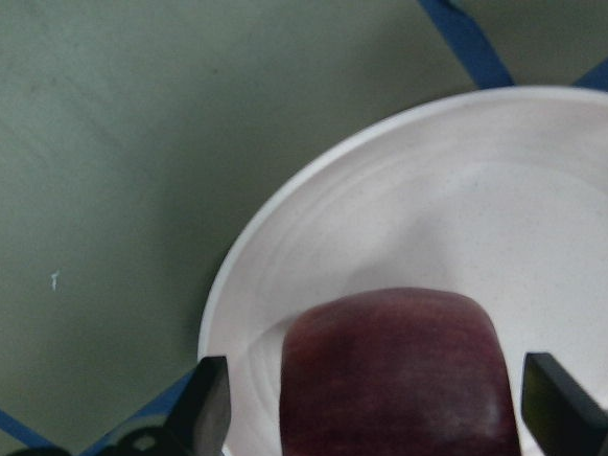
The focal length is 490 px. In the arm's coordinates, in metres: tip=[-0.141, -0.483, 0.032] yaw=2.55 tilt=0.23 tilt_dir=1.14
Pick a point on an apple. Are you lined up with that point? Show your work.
Apple: pixel (396, 408)
Going straight down, the gripper lands at: (373, 367)
Gap right in the image ~ 0.003 m
Gap up in the image ~ 0.019 m (measured parallel to the ground, though from here the point appears below the landing spot)
Image right, in the arm's axes = (cos(yaw), sin(yaw)) = (cos(2.55), sin(2.55)) = (-0.830, 0.558)
Image up, in the arm's axes = (-sin(yaw), cos(yaw)) = (-0.558, -0.830)
Move = gap right * image right + gap up * image up = 0.003 * (-0.830, 0.558) + 0.019 * (-0.558, -0.830) = (-0.013, -0.014) m
Goal = tip + move = (-0.141, -0.483) + (-0.013, -0.014) = (-0.154, -0.497) m
Length of the move = sqrt((-0.013)**2 + (-0.014)**2) = 0.019 m
Lined up (within 0.02 m)? 0.019 < 0.02, so yes
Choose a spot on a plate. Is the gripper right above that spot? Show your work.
Plate: pixel (516, 198)
Going straight down, the gripper lands at: (373, 367)
Gap right in the image ~ 0.050 m
Gap up in the image ~ 0.048 m
Image right, in the arm's axes = (cos(yaw), sin(yaw)) = (cos(2.55), sin(2.55)) = (-0.830, 0.558)
Image up, in the arm's axes = (-sin(yaw), cos(yaw)) = (-0.558, -0.830)
Move = gap right * image right + gap up * image up = 0.050 * (-0.830, 0.558) + 0.048 * (-0.558, -0.830) = (-0.068, -0.012) m
Goal = tip + move = (-0.141, -0.483) + (-0.068, -0.012) = (-0.209, -0.495) m
Length of the move = sqrt((-0.068)**2 + (-0.012)**2) = 0.069 m
Lined up (within 0.02 m)? 0.069 >= 0.02, so no
